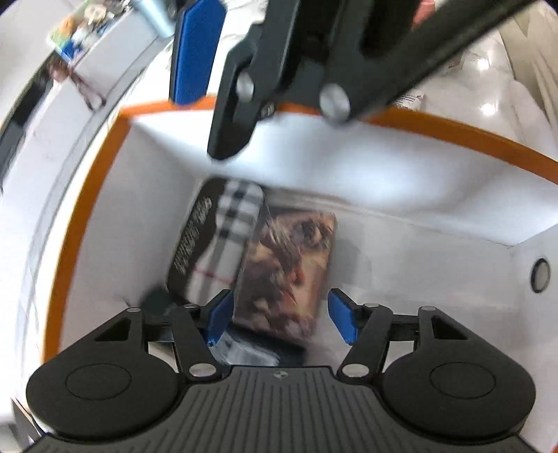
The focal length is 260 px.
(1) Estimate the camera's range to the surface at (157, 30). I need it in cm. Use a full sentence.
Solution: Relative to the camera, the surface at (157, 30) sits at a depth of 111.9 cm.
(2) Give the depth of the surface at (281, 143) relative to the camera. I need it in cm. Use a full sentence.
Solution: The distance from the camera to the surface at (281, 143) is 14.9 cm.
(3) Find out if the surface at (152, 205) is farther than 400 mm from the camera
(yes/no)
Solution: no
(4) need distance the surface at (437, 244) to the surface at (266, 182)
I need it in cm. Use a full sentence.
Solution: The Euclidean distance from the surface at (437, 244) to the surface at (266, 182) measures 14.2 cm.
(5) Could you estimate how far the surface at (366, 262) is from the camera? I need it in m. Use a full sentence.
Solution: The surface at (366, 262) is at a depth of 0.180 m.
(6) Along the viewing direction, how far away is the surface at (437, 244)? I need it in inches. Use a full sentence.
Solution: The camera sees the surface at (437, 244) at a depth of 6.7 in.
